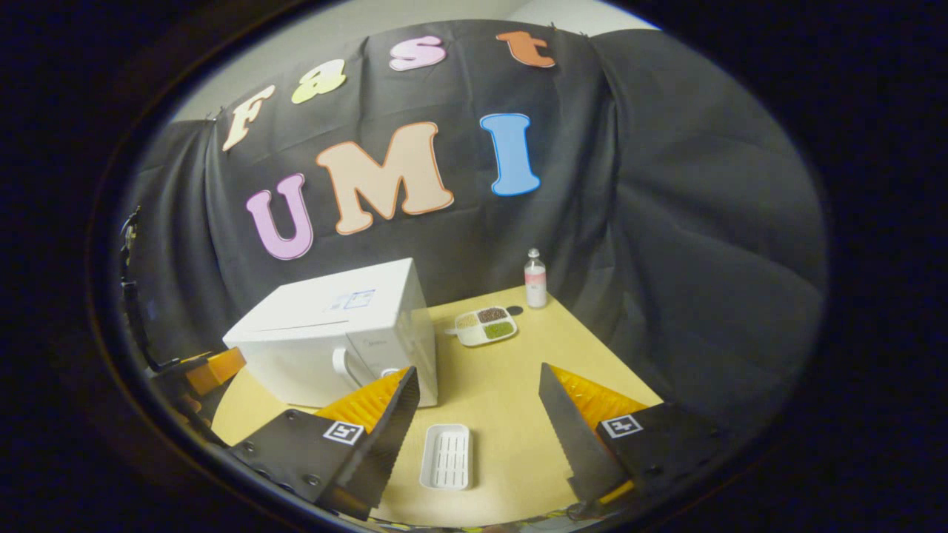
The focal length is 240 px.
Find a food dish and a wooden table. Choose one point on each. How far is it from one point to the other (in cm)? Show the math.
Food dish: at (486, 325), depth ≈ 60.2 cm
Wooden table: at (504, 384), depth ≈ 41.6 cm
Offset across the image ≈ 9.9 cm
Depth offset = 60.2 − 41.6 = 18.6 cm
Distance = √(offset across the image² + depth offset²) = √(9.9² + 18.6²) = 21.1 cm
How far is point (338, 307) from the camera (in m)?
0.347
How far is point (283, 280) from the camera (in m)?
0.635
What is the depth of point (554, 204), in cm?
68.6
